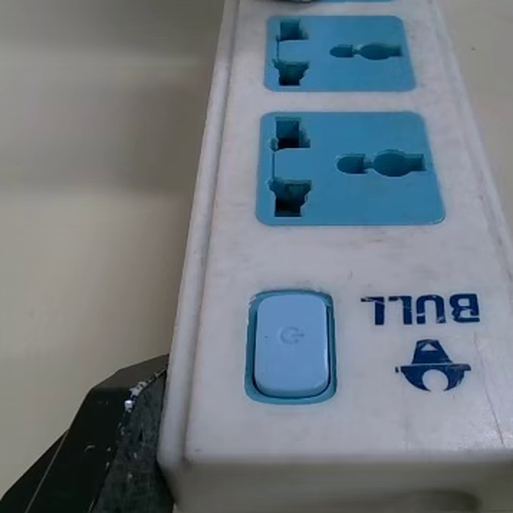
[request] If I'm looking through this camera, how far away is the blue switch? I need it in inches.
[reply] ~3.2 inches
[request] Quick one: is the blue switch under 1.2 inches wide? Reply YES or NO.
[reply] YES
